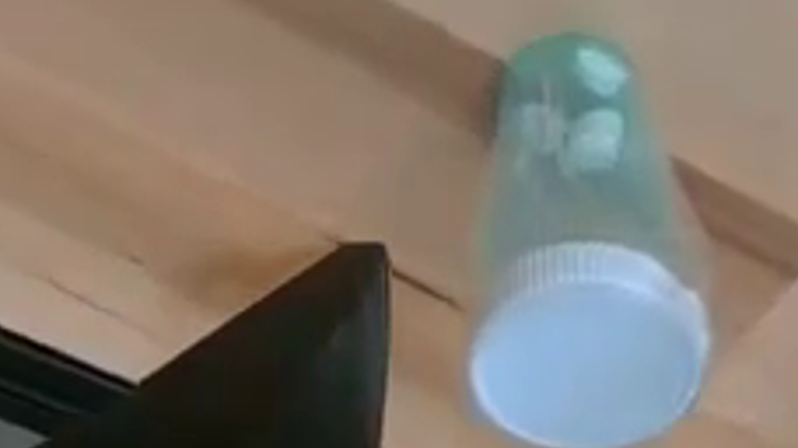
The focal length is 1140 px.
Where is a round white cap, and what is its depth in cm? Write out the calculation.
Pixel: (593, 330)
Edges: (481, 324), (700, 373)
Apparent size = √((700 − 481)² + (373 − 324)²) = 224 px
Actual size ≈ 2.3 cm
Depth = focal length × actual size / apparent size = 1140 × 2.3 / 224 = 11.7 cm
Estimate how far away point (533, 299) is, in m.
0.117
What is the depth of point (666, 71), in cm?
16.6
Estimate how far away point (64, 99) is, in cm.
17.6
